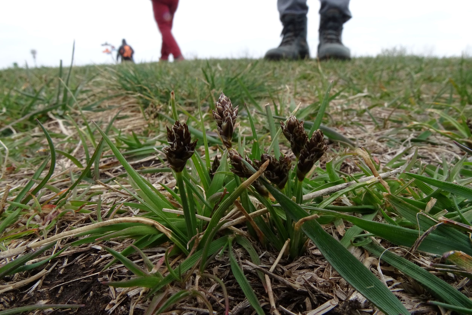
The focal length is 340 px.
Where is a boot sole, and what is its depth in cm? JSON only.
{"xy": [284, 57], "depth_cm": 130.6}
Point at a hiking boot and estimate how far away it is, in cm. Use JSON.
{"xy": [332, 36], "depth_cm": 136.3}
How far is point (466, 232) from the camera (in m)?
0.232
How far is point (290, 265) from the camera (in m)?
0.249
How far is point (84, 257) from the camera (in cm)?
28.2
